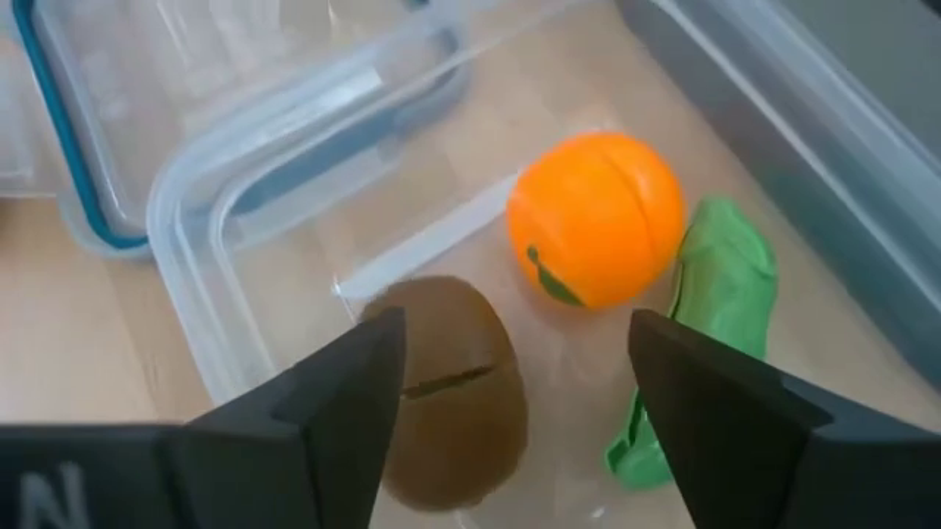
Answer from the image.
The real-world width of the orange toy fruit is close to 5 cm.
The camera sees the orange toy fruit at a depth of 13 cm.
